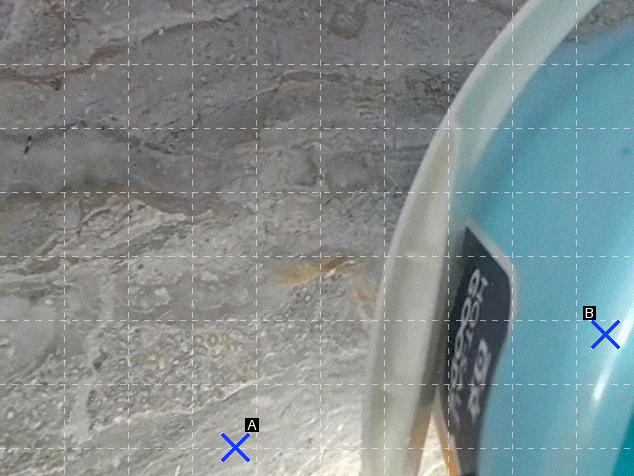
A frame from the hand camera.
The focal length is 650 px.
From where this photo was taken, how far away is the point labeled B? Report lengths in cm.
6.2
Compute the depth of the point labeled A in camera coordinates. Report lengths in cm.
26.0
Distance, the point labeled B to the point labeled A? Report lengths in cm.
21.3
